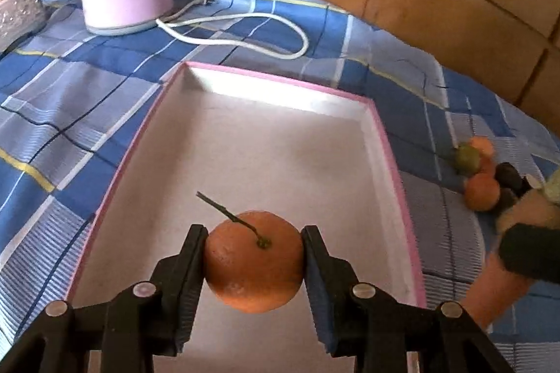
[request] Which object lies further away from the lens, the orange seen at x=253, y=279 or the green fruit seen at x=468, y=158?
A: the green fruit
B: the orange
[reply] A
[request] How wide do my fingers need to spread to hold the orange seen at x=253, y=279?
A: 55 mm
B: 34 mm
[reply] B
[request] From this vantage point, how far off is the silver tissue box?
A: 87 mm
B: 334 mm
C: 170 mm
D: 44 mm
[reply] B
